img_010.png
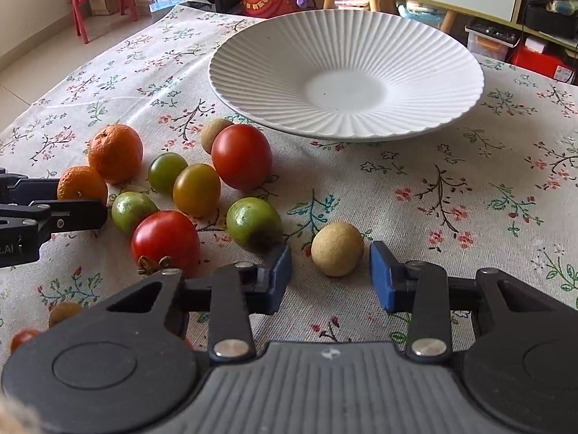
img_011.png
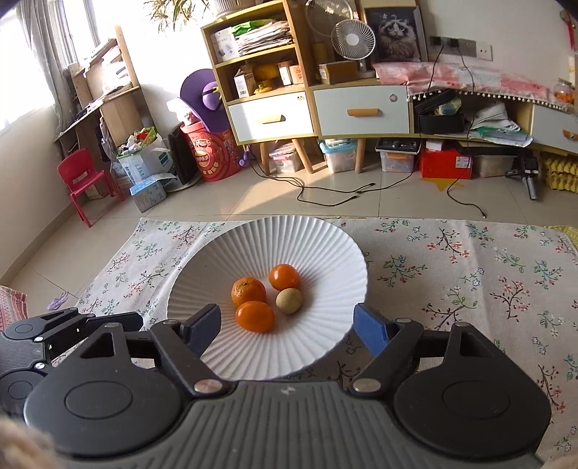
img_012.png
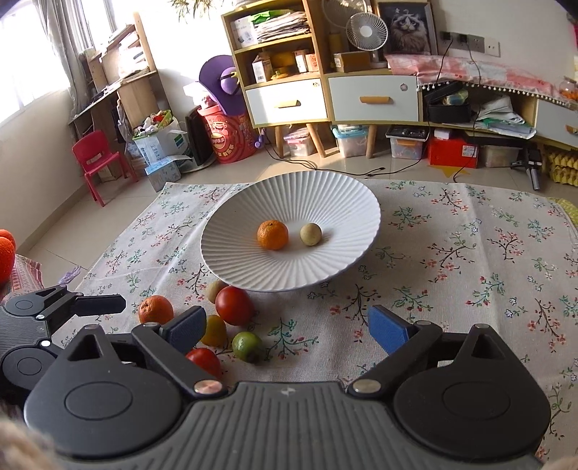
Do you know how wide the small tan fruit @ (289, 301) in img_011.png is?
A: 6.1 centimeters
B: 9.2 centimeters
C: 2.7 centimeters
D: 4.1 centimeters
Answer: C
